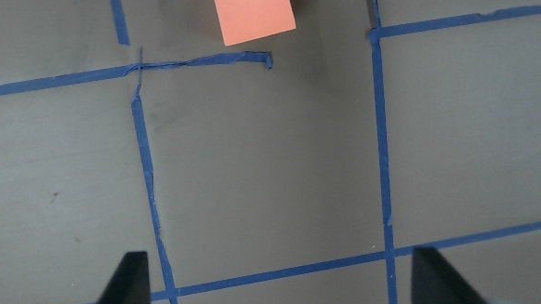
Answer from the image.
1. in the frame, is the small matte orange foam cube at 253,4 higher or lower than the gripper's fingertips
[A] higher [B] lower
[A]
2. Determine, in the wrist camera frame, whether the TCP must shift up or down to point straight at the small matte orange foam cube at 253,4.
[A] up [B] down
[A]
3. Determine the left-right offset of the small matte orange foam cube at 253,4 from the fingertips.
left: 0.7 centimetres
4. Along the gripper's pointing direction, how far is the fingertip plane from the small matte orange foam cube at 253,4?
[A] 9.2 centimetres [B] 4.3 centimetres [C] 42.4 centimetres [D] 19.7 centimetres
[D]
